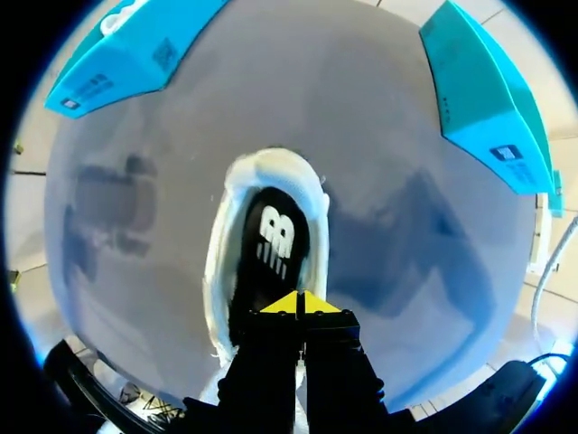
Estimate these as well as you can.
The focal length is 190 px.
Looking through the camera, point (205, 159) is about 18cm away.
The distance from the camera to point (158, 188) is 18cm.
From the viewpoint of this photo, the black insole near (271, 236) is 15cm away.
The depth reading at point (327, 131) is 19cm.
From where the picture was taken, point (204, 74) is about 17cm away.
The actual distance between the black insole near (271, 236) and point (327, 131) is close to 13cm.
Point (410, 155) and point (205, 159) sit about 24cm from each other.
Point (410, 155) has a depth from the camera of 20cm.
